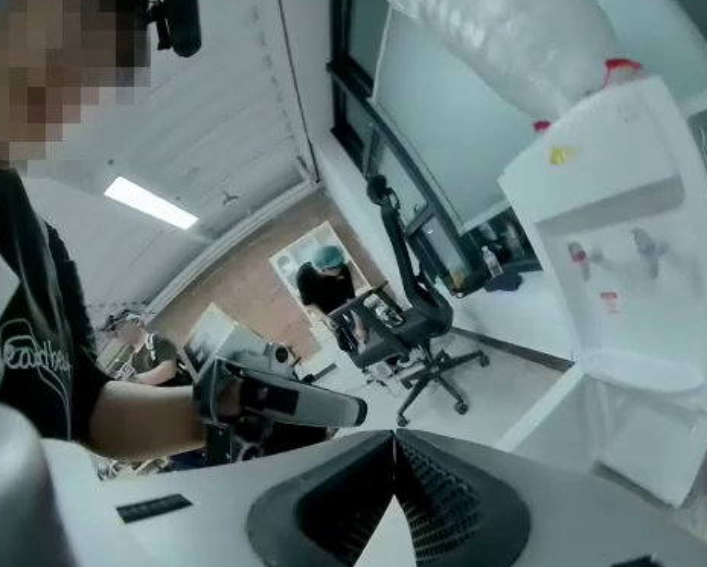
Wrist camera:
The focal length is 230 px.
1. Need the camera-distance difference: pixel (463,211) minus pixel (467,473).
A) 2.70 meters B) 1.40 meters
B
2. How far is pixel (384,348) from me, looking through this camera?
A) 1.10 meters B) 0.60 meters
A
3. Could you figure out which of pixel (404,125) and pixel (313,118) is farther away?
A) pixel (404,125) B) pixel (313,118)
B
4. So which is further, pixel (268,243) or pixel (456,153)?
A) pixel (456,153) B) pixel (268,243)
B
5. Say how far pixel (463,211) is from pixel (268,243).
A) 4.96 meters B) 1.66 meters C) 8.55 meters D) 2.87 meters
D
6. distance pixel (456,153) and pixel (467,473)
A) 2.24 meters B) 1.53 meters C) 1.05 meters D) 0.72 meters
B
